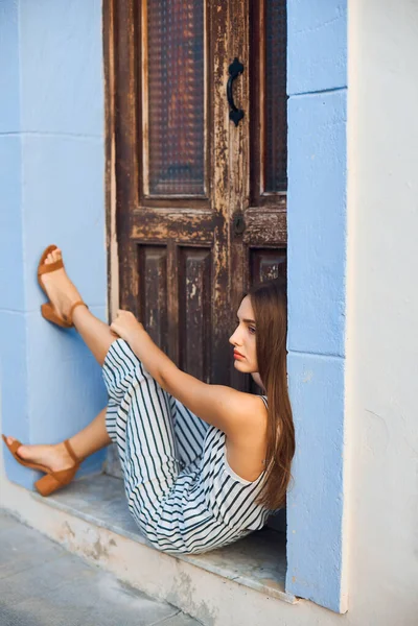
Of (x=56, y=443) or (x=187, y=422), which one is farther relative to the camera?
(x=56, y=443)

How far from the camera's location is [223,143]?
3.26 m

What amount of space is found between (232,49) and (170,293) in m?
1.01

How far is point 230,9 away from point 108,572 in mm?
2201

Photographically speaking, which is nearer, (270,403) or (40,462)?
(270,403)

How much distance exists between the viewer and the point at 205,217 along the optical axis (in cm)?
338

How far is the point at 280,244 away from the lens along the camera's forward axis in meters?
3.08

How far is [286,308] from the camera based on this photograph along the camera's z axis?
107 inches

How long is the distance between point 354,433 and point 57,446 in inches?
66.2

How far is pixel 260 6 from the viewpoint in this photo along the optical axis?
10.1 ft

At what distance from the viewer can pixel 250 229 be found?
3.18m

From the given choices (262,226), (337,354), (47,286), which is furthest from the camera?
(47,286)

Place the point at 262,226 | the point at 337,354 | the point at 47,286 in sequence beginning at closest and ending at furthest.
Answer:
the point at 337,354, the point at 262,226, the point at 47,286

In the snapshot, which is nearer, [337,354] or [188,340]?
[337,354]

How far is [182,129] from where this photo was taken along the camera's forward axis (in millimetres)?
3473

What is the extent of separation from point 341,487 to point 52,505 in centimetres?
162

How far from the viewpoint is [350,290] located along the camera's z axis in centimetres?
242

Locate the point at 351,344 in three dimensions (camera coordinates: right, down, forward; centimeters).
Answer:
(40, 9, 243)

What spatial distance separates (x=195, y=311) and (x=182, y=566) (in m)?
1.01

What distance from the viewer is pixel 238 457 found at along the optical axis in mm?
2723

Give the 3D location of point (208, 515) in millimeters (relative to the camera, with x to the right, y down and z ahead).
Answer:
(-2, 680, 2883)

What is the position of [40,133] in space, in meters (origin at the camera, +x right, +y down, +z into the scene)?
(-0.71, -0.76, 3.65)

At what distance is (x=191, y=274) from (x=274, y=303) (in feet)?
2.75
